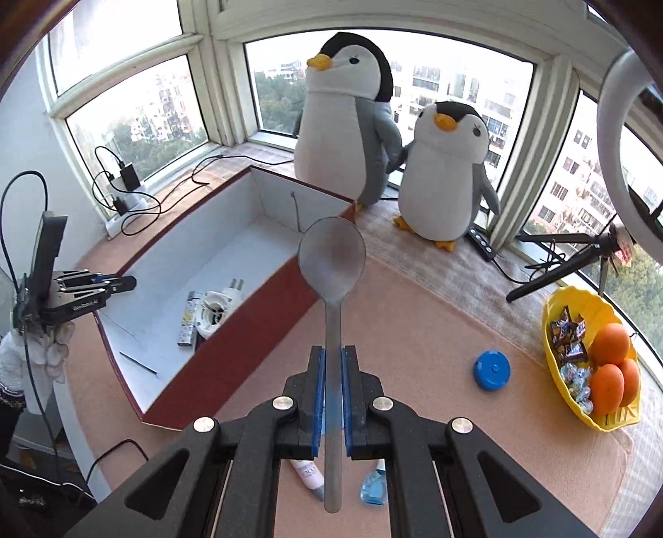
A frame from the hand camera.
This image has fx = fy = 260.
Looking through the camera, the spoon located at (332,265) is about 0.14 m away.
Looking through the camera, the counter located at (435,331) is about 0.30 m away.
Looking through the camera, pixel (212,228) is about 0.35 m away.
